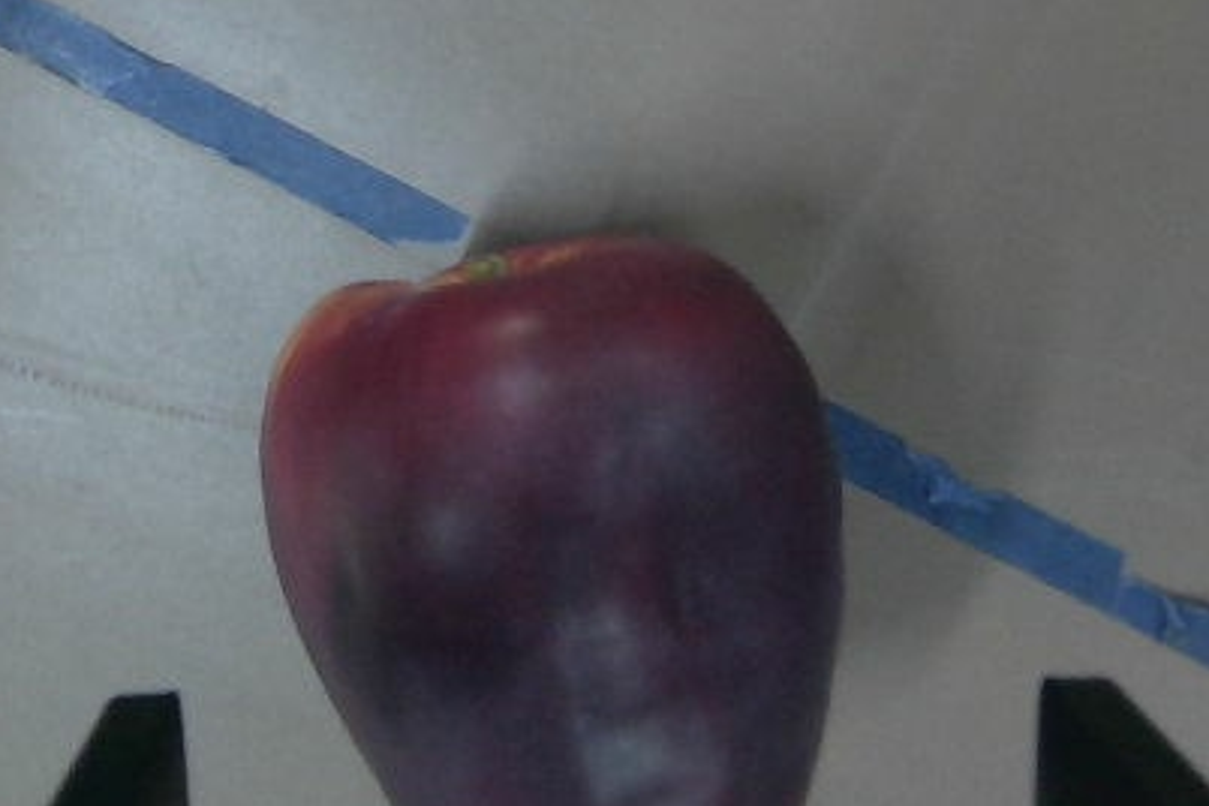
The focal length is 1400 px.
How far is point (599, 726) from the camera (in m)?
0.159
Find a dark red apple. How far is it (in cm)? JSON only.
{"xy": [557, 491], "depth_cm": 15.7}
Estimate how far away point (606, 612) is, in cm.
15.7
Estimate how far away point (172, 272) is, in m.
0.222
